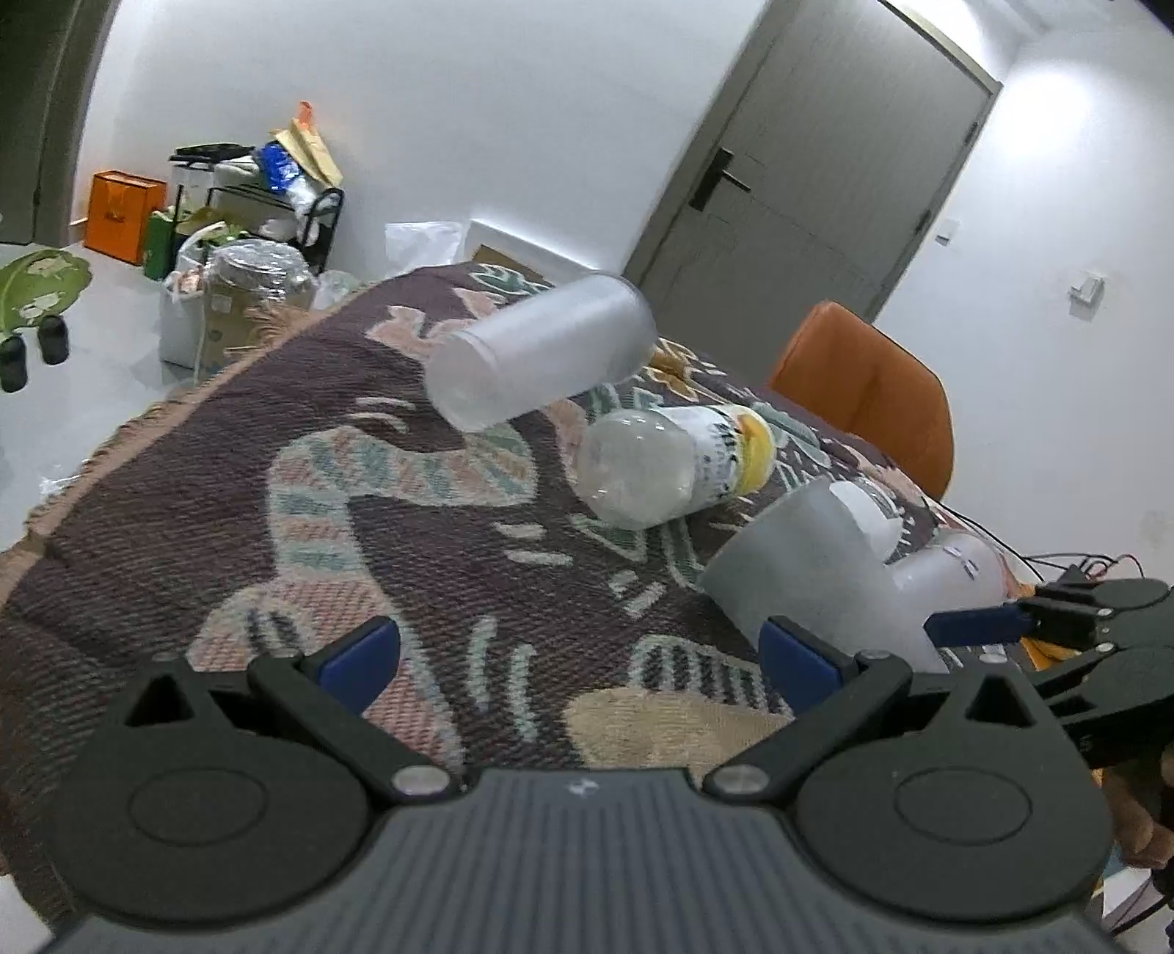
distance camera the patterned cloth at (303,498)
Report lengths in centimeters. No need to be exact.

About 19 centimeters.

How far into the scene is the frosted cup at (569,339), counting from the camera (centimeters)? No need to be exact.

It's 30 centimeters away.

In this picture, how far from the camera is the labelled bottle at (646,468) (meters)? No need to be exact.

Around 0.26 meters.

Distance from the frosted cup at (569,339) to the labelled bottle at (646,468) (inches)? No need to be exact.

Estimated: 4 inches.

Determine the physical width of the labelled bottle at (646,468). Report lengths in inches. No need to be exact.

About 2 inches.

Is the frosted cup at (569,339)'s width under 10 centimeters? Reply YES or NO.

YES.

